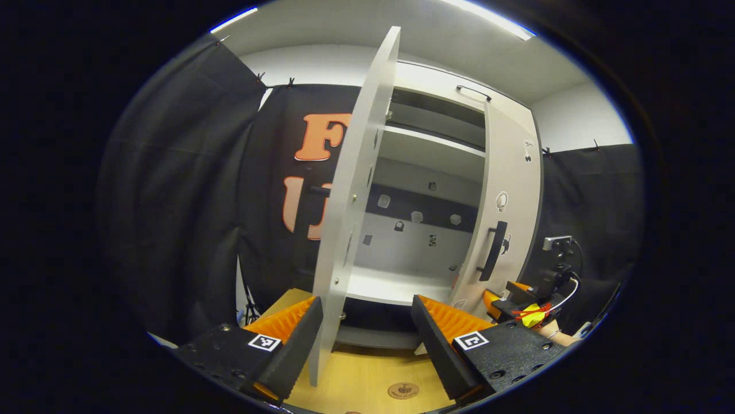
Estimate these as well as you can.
camera-to-surface at (x=441, y=85) distance (cm) ... 37.1
farther one between the surface at (x=472, y=187) and the surface at (x=411, y=143) ... surface at (x=472, y=187)
the surface at (x=333, y=125) ↔ the surface at (x=472, y=187) distance (cm) ... 69.0
line length the surface at (x=248, y=130) to the surface at (x=441, y=85) (cm) ... 88.5
the surface at (x=439, y=91) vs the surface at (x=339, y=135) nearer camera ... surface at (x=439, y=91)
estimated depth of the surface at (x=248, y=130) (cm) ... 71.2
